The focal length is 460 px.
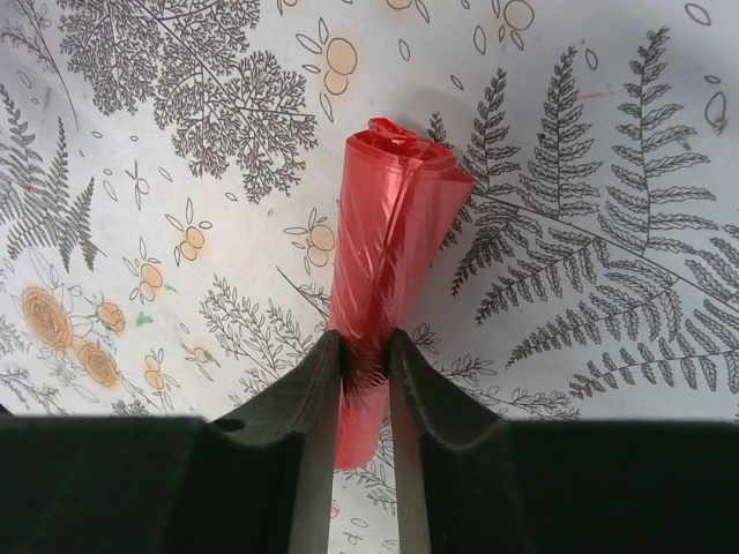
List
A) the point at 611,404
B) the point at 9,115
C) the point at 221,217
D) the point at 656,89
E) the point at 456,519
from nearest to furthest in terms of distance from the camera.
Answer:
the point at 456,519 < the point at 656,89 < the point at 611,404 < the point at 221,217 < the point at 9,115

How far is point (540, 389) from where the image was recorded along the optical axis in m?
0.15

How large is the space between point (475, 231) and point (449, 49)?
5.3cm

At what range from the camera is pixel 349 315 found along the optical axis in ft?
0.44

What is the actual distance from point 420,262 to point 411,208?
0.02m

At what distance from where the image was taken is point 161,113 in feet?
0.57

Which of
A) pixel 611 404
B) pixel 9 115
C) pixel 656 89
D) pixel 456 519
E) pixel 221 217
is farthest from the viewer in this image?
pixel 9 115

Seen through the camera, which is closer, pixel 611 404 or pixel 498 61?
pixel 498 61

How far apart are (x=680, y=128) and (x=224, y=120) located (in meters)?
0.14

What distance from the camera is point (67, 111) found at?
0.632ft

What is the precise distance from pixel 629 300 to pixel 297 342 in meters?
0.12

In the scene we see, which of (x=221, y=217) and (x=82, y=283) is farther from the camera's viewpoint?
(x=82, y=283)

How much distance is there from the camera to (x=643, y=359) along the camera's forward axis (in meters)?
0.14

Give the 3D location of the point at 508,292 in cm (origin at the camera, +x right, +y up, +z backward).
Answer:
(4.4, -0.3, -14.5)

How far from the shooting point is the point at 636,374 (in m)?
0.14

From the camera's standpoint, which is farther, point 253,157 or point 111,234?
point 111,234

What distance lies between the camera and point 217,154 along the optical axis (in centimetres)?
17.0

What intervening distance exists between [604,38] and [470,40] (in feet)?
0.11

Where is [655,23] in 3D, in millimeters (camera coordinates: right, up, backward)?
(69, 62, -108)

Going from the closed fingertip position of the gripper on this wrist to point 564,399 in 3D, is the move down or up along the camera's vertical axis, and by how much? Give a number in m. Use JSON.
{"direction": "down", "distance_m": 0.020}

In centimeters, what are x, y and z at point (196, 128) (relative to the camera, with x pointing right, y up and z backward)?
(-6.5, 5.8, -17.0)

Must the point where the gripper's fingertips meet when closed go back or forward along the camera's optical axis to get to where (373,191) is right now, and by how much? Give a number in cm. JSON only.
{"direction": "back", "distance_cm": 3.3}

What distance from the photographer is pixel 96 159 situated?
0.643 ft

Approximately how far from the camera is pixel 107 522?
29 mm

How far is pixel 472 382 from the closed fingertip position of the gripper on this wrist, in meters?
0.04

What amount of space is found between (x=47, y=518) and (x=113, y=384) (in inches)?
10.11

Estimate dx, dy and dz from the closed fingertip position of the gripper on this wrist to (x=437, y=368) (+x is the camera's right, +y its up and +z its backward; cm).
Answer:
(2.6, -1.2, -1.6)
